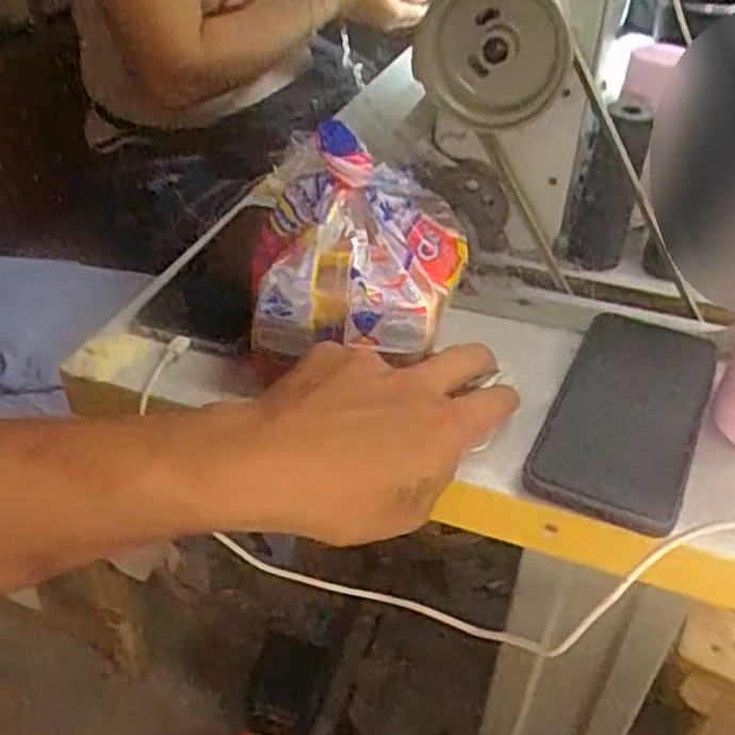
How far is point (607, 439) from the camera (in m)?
0.451
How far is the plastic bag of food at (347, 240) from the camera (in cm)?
44.0
